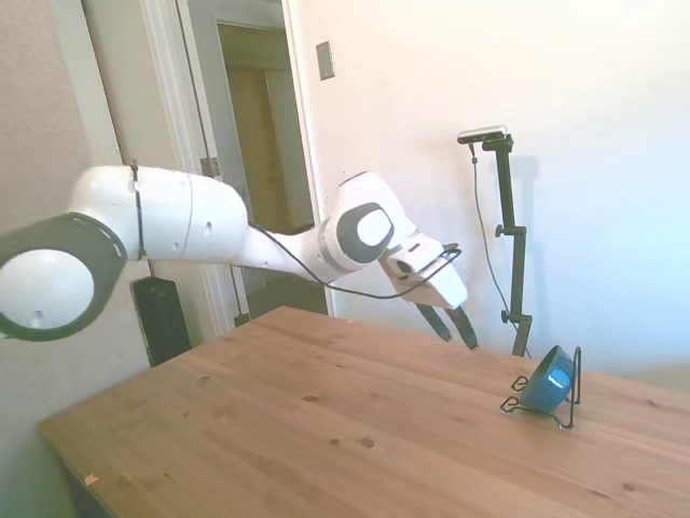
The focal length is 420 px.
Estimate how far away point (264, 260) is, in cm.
65.3
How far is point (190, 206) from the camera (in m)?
0.49
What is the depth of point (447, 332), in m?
0.80
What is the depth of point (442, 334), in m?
0.80
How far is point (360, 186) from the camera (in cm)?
67.5
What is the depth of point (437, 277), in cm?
65.0
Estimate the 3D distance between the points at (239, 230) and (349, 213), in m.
0.18
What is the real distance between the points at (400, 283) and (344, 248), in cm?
21.3
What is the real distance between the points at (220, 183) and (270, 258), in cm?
17.4
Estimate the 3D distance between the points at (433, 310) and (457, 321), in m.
0.10
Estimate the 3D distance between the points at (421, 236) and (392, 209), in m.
0.07
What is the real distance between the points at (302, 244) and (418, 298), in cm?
22.8
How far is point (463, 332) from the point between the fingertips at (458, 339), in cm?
6.1
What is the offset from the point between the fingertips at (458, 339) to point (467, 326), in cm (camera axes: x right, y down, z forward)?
0.0, -3.2, -5.5
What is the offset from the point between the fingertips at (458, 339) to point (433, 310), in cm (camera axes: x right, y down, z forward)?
-3.8, -4.9, 3.2
